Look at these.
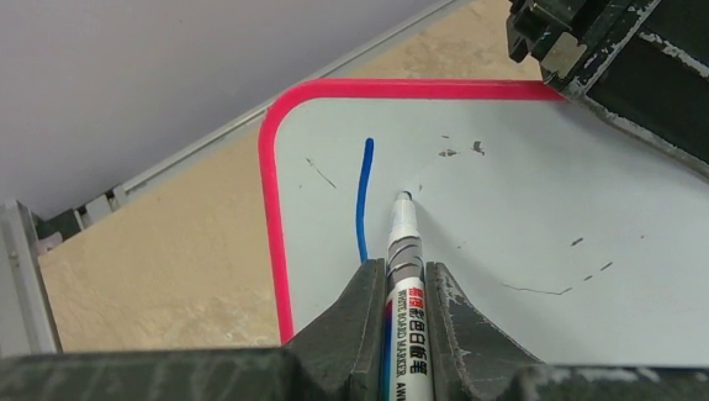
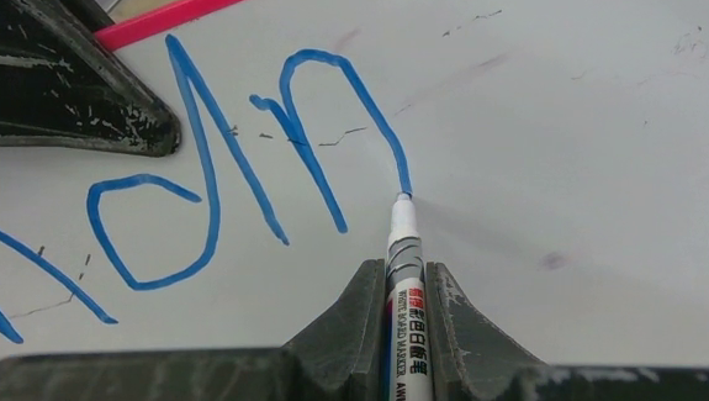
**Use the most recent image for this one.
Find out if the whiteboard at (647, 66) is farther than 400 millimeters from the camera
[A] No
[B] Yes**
[A]

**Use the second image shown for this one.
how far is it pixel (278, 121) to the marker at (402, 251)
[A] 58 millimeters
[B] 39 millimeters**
[A]

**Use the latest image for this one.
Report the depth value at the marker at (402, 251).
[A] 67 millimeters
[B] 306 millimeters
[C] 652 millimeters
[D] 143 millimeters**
[D]

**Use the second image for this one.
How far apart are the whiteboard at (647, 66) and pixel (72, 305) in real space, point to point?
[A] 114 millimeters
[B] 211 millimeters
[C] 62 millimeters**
[B]

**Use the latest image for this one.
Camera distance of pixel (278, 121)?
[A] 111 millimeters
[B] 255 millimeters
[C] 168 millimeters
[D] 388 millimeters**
[C]

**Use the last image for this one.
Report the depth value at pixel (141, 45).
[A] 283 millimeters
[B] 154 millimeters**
[B]

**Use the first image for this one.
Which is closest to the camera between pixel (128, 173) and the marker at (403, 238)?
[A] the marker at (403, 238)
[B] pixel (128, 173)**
[A]

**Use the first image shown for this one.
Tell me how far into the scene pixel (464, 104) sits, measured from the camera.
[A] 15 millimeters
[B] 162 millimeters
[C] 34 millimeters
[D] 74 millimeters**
[B]

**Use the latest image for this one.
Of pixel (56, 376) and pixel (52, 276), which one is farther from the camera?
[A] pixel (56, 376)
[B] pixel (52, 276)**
[B]

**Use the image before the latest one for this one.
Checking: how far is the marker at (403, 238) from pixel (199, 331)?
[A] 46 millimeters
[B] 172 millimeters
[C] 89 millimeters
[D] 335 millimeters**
[D]

